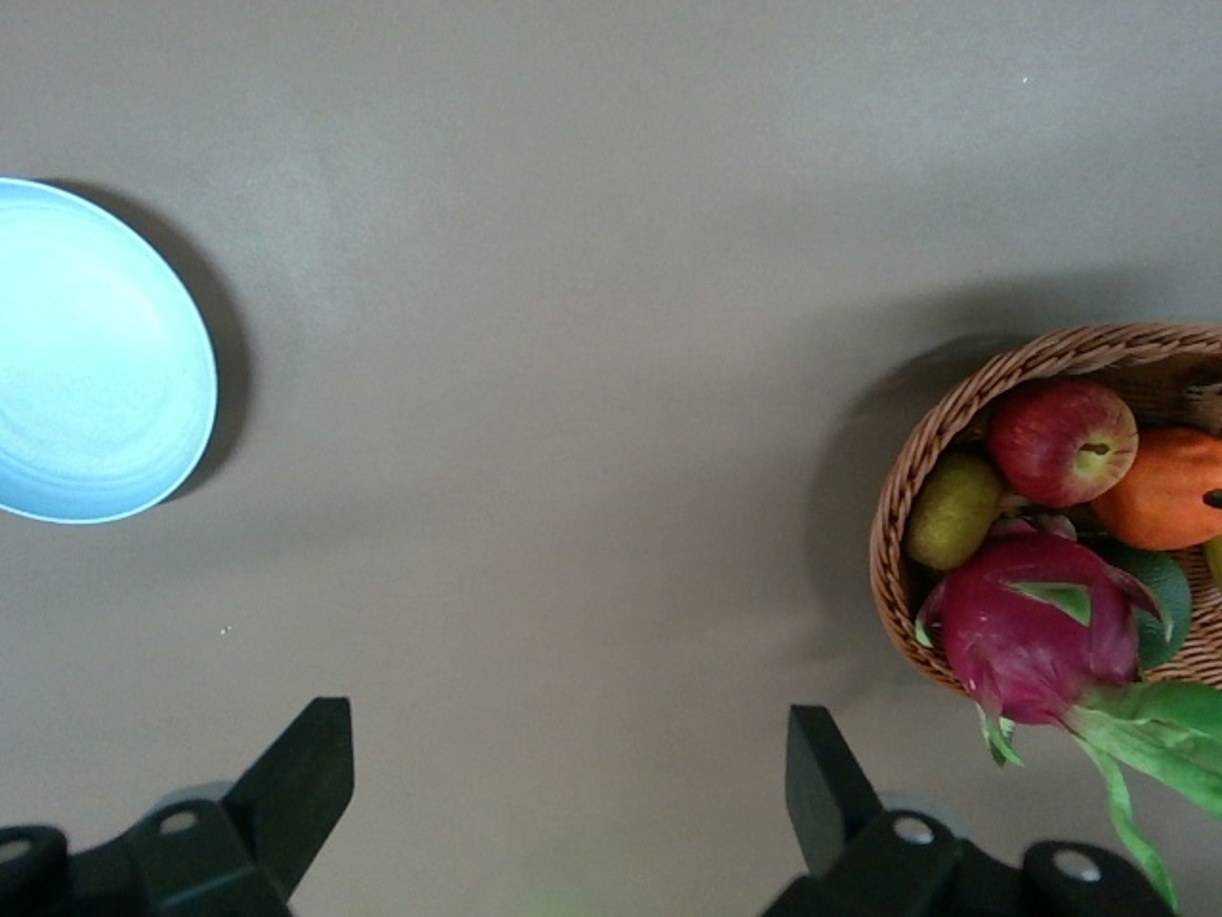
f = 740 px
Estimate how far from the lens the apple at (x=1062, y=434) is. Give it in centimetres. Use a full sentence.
In camera coordinates, the apple at (x=1062, y=434) has a depth of 39.2 cm.

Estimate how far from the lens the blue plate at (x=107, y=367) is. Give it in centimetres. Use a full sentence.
In camera coordinates, the blue plate at (x=107, y=367) has a depth of 44.0 cm.

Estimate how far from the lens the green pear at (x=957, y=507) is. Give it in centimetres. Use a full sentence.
In camera coordinates, the green pear at (x=957, y=507) has a depth of 41.4 cm.

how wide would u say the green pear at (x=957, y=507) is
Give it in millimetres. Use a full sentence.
The breadth of the green pear at (x=957, y=507) is about 44 mm.

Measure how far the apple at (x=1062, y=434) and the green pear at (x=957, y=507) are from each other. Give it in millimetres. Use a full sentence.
Measured point to point, the apple at (x=1062, y=434) and the green pear at (x=957, y=507) are 65 mm apart.

